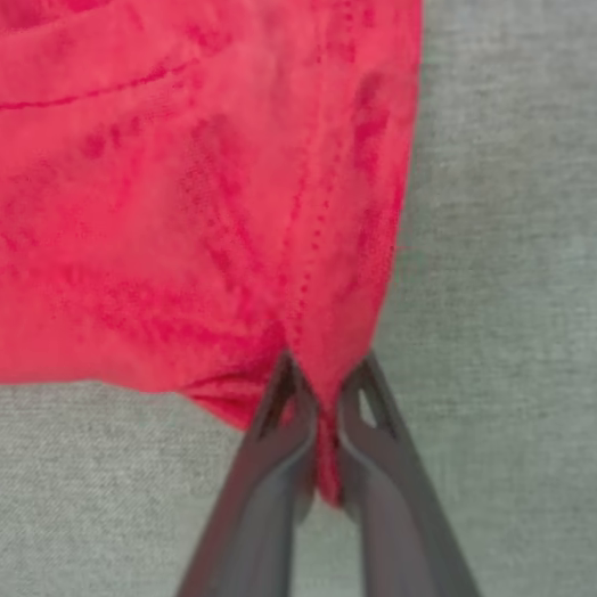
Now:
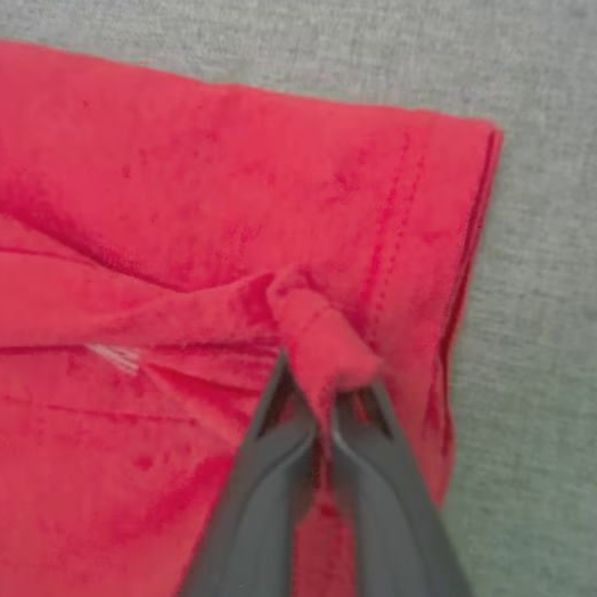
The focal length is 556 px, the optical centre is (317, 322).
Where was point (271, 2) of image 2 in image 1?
out of view
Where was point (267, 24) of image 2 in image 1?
out of view
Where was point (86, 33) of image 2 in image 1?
out of view
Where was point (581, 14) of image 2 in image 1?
out of view
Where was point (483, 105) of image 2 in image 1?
out of view
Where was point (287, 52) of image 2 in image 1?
out of view
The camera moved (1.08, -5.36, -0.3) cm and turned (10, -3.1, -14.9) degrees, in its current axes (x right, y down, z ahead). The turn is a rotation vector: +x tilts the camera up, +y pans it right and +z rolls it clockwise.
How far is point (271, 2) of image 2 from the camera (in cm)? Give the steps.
Match in image 1: out of view, so can't triangulate
Estimated depth ≈ 13.2 cm
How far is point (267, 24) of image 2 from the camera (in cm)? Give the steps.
Match in image 1: out of view, so can't triangulate
Estimated depth ≈ 13.1 cm
